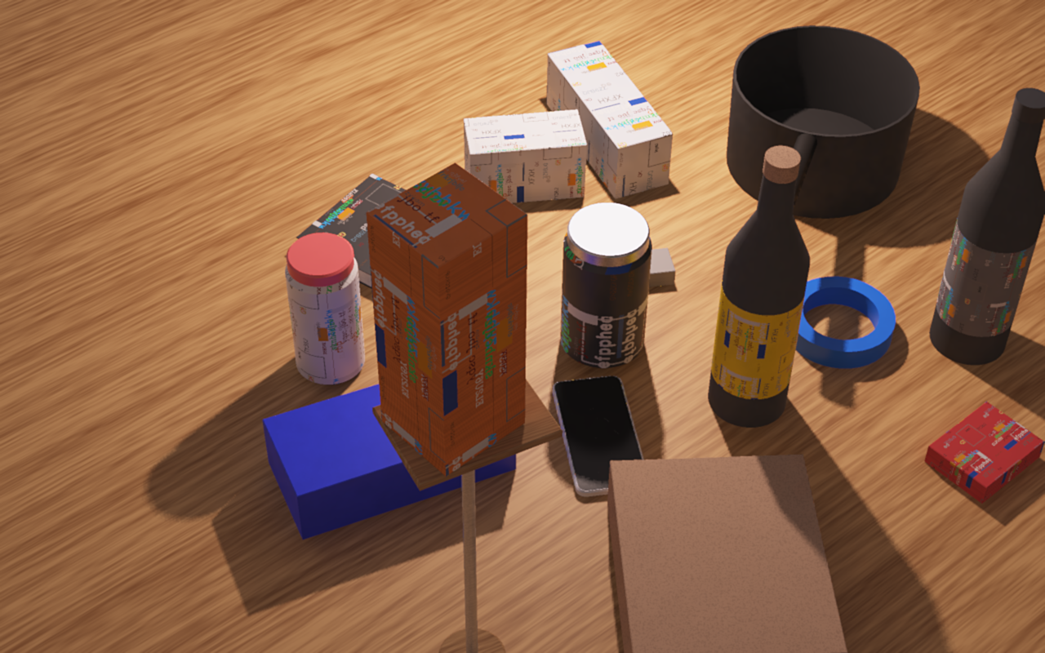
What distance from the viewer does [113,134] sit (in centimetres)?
193.6

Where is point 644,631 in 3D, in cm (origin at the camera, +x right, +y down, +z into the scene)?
(9.9, 24.8, 138.3)

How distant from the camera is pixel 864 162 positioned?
1791 mm

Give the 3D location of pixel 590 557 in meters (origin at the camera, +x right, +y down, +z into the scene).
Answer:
(0.061, 0.205, 1.512)

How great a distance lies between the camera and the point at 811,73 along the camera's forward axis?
1940 millimetres

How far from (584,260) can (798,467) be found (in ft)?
0.900

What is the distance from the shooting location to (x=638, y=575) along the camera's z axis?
142.3 cm

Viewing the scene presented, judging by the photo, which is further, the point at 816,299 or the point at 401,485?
the point at 816,299

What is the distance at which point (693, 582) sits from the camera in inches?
55.86

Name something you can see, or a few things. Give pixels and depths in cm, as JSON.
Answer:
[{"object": "bottle", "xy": [761, 303], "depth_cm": 150.9}, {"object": "phone", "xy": [595, 429], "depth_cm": 161.0}]

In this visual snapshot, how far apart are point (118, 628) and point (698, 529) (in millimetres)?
504

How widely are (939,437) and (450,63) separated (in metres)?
0.779

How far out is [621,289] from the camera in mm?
1598

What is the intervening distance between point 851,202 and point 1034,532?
0.448 metres

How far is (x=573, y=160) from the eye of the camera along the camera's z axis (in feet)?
5.984

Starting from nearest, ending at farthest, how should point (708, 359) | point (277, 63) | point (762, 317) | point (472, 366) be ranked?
point (472, 366)
point (762, 317)
point (708, 359)
point (277, 63)

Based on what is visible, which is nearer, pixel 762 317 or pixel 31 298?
pixel 762 317

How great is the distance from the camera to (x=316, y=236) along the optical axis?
159.4 cm
